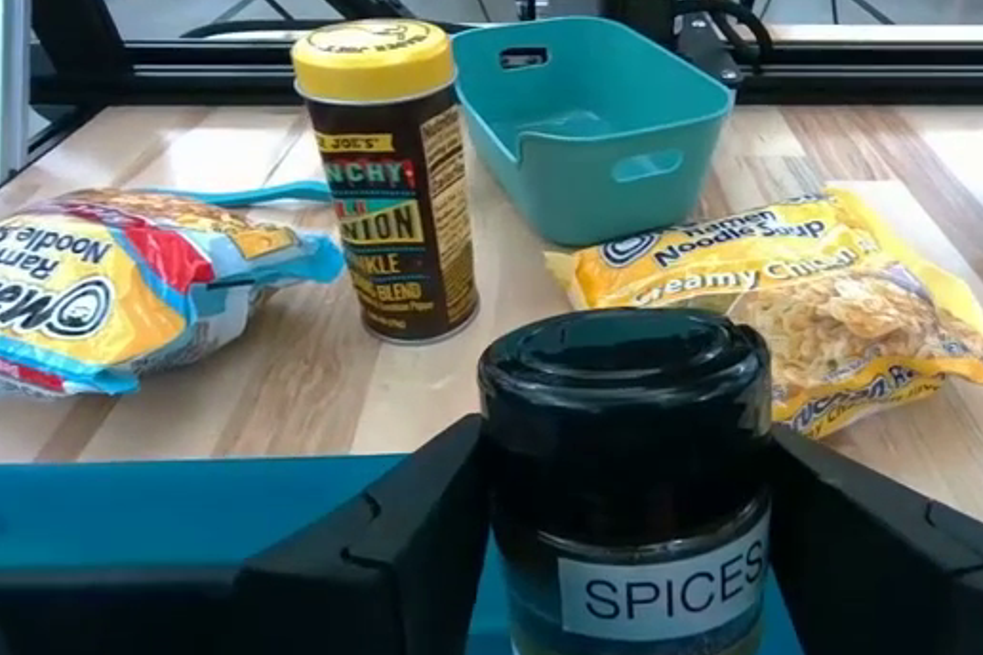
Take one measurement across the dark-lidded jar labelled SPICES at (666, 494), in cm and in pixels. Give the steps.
Physical size ~ 3.9 cm
Edges: (492, 494), (768, 494)
Size in pixels = 768 - 492 = 276 px
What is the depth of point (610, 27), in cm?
35.3
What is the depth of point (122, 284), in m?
0.19
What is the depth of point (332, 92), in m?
0.18
